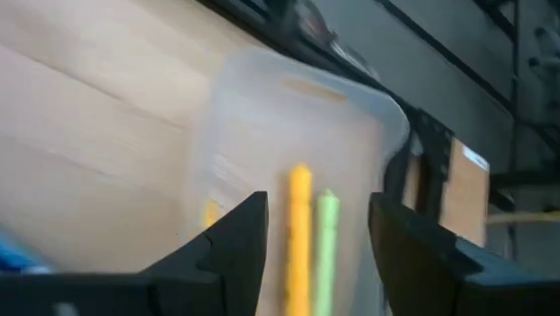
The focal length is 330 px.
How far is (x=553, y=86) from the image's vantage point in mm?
2474

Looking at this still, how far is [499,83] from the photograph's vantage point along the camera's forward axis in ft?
7.035

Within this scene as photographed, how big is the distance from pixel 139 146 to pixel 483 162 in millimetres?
407

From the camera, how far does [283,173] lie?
26.7 cm

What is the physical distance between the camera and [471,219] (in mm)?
381

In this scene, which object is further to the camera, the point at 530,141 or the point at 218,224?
the point at 530,141

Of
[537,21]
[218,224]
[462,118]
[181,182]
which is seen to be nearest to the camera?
[218,224]

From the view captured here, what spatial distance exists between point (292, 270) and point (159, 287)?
0.703ft

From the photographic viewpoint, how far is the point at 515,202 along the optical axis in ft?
6.305

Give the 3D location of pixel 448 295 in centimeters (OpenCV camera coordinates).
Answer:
(3.4, 2.7, 6.4)

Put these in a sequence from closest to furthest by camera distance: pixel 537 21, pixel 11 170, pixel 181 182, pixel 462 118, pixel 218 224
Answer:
pixel 218 224 → pixel 11 170 → pixel 181 182 → pixel 462 118 → pixel 537 21

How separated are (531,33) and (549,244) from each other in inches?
64.22

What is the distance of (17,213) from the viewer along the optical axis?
0.181 meters

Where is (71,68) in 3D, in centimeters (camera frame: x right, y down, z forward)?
(-12.8, -5.5, 20.5)

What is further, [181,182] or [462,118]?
[462,118]

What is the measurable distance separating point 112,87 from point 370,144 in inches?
8.89

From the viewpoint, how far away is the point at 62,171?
0.194 meters

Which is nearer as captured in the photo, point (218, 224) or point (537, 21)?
point (218, 224)

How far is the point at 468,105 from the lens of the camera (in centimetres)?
190.4

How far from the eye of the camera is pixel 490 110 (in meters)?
2.023

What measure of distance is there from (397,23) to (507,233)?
1.348 m

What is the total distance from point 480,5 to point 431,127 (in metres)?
2.443

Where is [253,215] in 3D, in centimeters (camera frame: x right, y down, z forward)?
(-0.7, 1.5, 8.5)
